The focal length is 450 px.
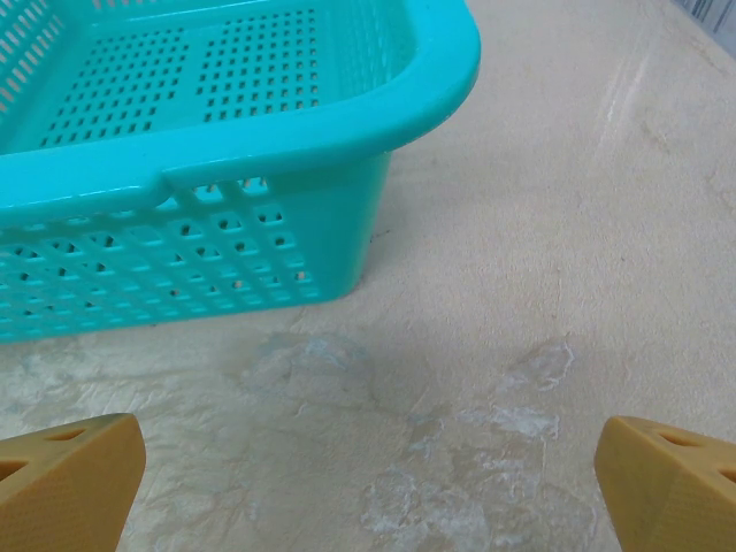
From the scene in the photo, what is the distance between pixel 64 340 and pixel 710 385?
9.50 inches

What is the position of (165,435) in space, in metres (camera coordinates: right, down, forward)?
(-0.070, 0.057, 0.157)

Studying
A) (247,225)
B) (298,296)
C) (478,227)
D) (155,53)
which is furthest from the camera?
(155,53)

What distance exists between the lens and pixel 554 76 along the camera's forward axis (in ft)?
0.871

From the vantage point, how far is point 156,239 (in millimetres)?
121

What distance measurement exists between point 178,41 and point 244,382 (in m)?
0.275

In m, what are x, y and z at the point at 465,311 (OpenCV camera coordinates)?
(0.039, 0.015, 0.176)

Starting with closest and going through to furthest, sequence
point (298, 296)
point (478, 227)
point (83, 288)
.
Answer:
1. point (83, 288)
2. point (298, 296)
3. point (478, 227)

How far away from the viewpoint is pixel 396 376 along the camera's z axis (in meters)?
0.163

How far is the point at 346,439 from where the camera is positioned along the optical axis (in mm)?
151

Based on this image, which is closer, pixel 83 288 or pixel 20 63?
pixel 83 288

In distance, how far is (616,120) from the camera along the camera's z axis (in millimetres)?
236

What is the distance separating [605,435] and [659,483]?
1.6 cm

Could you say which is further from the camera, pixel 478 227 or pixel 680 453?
pixel 478 227

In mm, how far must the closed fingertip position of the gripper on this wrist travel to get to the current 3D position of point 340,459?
61

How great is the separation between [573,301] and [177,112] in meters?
0.242

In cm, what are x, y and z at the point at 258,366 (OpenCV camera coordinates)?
(-4.0, 3.5, 17.0)

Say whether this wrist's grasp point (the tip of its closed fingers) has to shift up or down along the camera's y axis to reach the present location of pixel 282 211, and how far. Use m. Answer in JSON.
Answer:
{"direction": "up", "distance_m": 0.050}

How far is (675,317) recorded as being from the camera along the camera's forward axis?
6.56 inches

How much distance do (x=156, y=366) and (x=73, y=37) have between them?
0.967 ft

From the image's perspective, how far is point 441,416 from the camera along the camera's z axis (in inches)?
6.02

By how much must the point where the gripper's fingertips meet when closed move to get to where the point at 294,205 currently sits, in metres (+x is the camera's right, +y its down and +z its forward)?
(-0.018, -0.051, 0.019)

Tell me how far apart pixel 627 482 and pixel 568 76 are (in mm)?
248

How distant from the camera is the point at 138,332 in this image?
0.602ft

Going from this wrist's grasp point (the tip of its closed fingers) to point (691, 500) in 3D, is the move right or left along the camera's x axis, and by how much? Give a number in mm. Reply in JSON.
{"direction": "right", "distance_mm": 49}

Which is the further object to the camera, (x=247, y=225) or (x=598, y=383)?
(x=598, y=383)

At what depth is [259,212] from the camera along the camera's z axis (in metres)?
0.116
